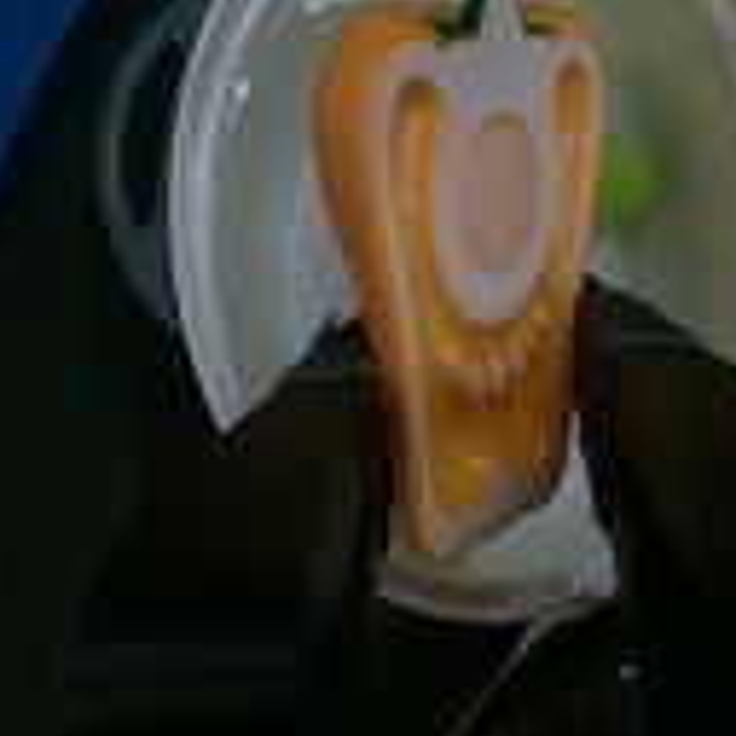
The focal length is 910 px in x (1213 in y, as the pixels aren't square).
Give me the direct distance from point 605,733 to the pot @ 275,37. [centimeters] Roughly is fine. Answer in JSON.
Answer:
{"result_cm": 13}
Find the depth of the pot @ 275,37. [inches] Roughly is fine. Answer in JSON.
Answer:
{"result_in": 8}
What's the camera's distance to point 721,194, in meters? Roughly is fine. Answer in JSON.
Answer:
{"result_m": 0.18}
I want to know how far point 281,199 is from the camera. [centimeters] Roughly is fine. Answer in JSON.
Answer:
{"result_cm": 21}
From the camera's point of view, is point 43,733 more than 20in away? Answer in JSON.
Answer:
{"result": false}
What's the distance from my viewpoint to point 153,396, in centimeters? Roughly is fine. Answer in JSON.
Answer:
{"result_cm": 23}
